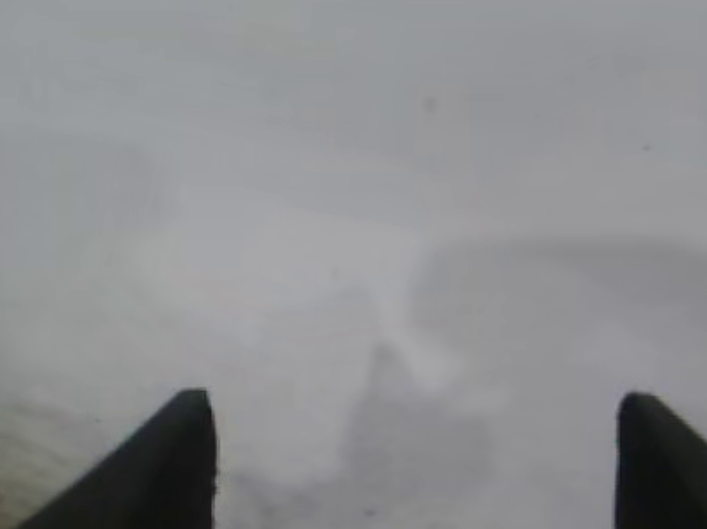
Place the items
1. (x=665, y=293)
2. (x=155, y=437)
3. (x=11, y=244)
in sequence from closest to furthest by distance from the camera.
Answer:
(x=155, y=437), (x=665, y=293), (x=11, y=244)

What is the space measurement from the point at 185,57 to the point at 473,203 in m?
0.097

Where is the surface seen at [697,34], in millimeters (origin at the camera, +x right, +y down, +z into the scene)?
(90, -60, 232)

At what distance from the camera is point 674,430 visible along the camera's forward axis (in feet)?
0.352

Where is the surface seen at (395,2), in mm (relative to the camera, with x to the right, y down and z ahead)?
(12, -75, 256)

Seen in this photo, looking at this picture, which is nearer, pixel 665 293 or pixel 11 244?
pixel 665 293

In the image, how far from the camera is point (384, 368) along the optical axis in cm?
24.2

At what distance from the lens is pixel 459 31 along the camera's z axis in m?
0.250

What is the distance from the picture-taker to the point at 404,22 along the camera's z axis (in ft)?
0.834

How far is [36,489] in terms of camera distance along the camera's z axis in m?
0.262

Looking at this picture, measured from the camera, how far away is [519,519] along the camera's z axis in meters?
0.227

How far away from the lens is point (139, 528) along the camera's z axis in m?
0.094

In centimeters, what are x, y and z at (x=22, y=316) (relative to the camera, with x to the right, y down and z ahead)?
(-9.4, 1.5, 27.1)

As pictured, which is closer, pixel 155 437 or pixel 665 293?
pixel 155 437

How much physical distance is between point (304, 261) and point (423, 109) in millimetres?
53

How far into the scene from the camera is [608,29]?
23.9 cm

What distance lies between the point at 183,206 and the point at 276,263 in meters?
0.033

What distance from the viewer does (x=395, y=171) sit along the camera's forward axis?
24.9cm

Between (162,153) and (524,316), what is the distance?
0.376ft

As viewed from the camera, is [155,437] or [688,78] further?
[688,78]

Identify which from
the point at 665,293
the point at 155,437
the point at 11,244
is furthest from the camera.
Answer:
the point at 11,244

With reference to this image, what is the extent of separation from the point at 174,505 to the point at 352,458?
13.9 centimetres

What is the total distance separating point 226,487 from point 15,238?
97 millimetres
